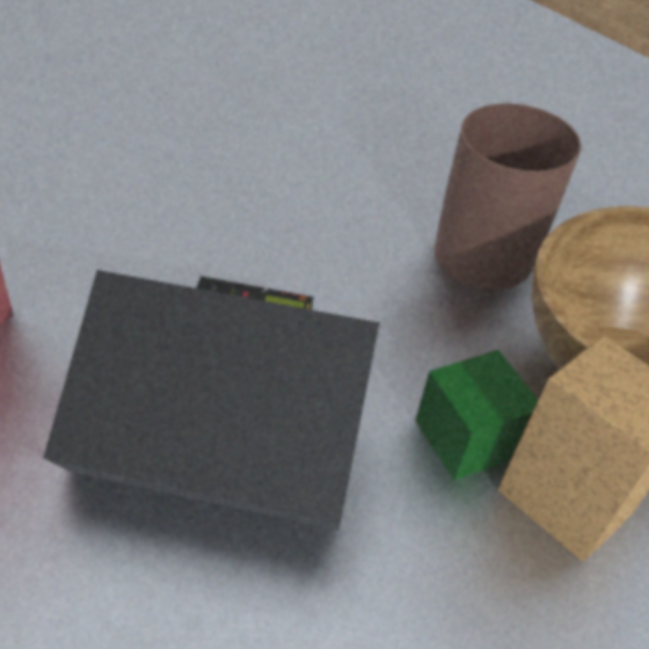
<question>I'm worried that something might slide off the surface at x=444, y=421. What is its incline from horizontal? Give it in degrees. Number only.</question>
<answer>90</answer>
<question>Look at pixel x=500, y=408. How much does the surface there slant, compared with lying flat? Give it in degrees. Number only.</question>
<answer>0</answer>
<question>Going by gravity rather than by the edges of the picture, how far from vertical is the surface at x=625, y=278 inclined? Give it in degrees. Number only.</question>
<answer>35</answer>
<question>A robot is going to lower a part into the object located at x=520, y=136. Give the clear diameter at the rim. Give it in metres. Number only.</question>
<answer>0.067</answer>
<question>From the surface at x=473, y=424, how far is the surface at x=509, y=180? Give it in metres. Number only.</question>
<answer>0.151</answer>
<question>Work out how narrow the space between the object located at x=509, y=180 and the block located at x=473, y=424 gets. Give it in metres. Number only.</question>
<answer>0.091</answer>
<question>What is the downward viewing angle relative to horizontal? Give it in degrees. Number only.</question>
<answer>46</answer>
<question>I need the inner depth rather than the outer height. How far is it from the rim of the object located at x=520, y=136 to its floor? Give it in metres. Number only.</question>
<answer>0.085</answer>
